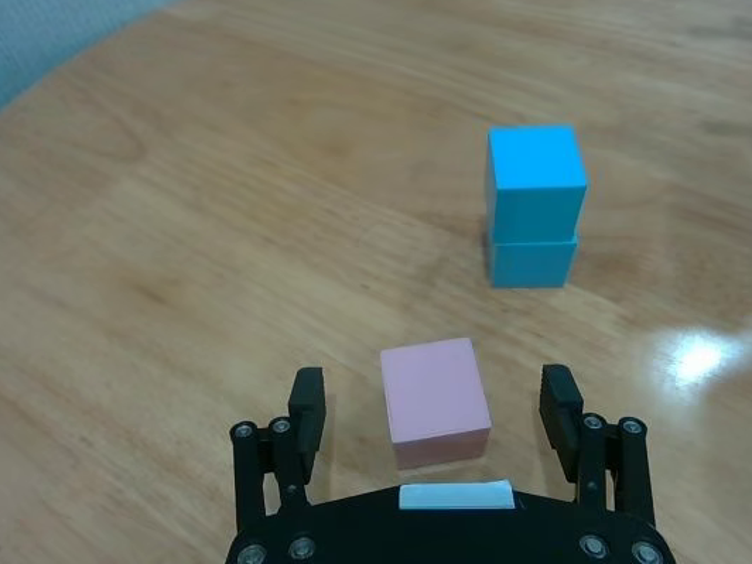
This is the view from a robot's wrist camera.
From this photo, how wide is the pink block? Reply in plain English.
From the image, the width of the pink block is estimated at 2.9 cm.

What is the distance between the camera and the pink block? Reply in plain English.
The pink block lies at roughly 16.7 cm from the camera.

